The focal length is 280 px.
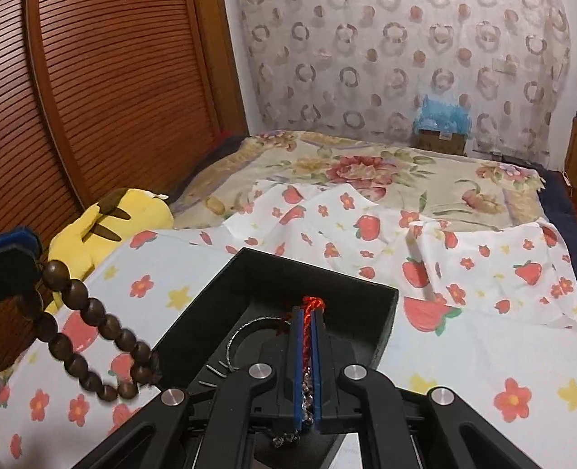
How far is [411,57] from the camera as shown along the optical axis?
1405 mm

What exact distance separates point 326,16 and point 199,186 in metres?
1.481

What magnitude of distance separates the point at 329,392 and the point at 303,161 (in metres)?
1.137

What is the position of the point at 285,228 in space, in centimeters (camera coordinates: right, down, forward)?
(-0.8, -1.4, 65.6)

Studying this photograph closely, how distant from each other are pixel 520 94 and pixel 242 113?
2.067 m

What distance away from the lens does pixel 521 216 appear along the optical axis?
2.201 ft

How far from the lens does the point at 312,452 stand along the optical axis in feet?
0.457

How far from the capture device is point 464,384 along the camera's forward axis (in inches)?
5.92

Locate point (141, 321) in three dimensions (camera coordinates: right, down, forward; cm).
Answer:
(-15.6, 8.9, 25.4)

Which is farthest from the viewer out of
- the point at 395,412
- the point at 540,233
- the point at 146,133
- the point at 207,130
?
the point at 207,130

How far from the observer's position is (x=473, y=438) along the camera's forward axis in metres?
0.044

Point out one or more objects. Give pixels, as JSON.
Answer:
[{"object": "red braided cord bracelet", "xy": [312, 304]}, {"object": "black square box", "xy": [290, 304]}]

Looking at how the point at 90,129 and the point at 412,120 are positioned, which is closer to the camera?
the point at 90,129

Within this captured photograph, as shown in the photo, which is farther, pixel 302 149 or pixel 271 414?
pixel 302 149

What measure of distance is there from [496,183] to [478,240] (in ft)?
1.472

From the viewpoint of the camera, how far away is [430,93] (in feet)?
4.917

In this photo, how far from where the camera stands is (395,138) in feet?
5.925

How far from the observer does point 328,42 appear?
61.67 inches
